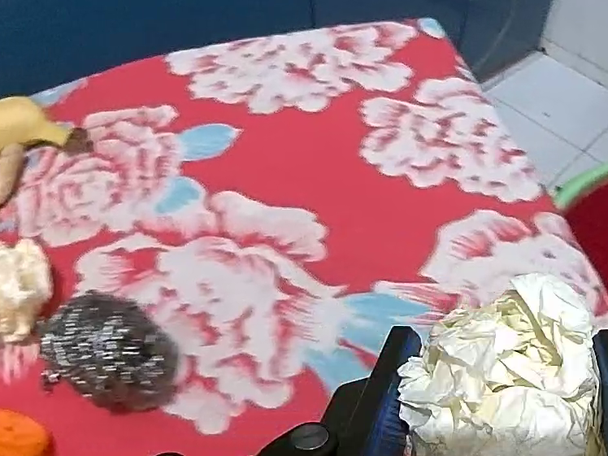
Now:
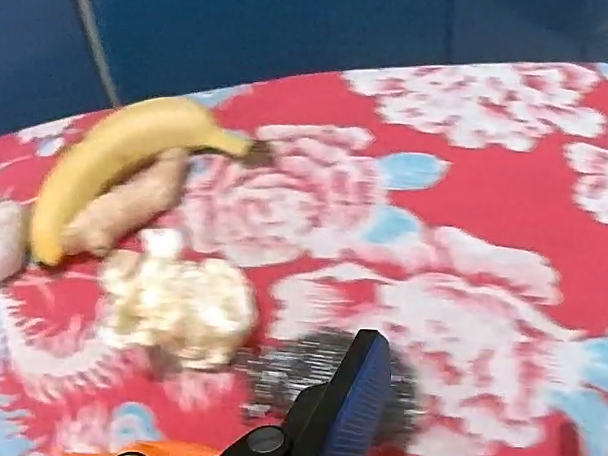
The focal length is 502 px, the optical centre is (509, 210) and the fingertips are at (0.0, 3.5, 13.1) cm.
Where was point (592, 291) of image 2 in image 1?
[362, 245]
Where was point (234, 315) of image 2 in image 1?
[29, 287]
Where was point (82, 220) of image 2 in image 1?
out of view
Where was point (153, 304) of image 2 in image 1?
out of view
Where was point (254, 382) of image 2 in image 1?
[40, 346]
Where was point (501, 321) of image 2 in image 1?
[264, 280]
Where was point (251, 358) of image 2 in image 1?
[45, 326]
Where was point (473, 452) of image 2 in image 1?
[226, 412]
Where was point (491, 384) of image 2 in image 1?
[246, 344]
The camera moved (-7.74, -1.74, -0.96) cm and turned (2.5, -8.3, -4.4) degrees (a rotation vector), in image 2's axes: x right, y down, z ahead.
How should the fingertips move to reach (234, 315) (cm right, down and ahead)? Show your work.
In image 1: (29, 287)
Lens distortion: too large to triangulate
Estimated depth: about 18.0 cm
Right of the camera: about -11.3 cm
Down from the camera: about 4.3 cm
From the fingertips = (right, down, depth) - fingertips = (-11.3, 4.3, 18.0) - (0.0, 3.5, 13.1) = (-11.3, 0.8, 4.9) cm
If I closed now, would that point be between the fingertips? no
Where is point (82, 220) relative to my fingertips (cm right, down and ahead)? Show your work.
In image 1: out of view, so can't triangulate
Estimated depth: about 19.2 cm
Right of the camera: about -22.4 cm
Down from the camera: about 0.5 cm
From the fingertips = (right, down, depth) - fingertips = (-22.4, 0.5, 19.2) - (0.0, 3.5, 13.1) = (-22.4, -3.0, 6.1) cm
If I closed now, would that point be between the fingertips? no
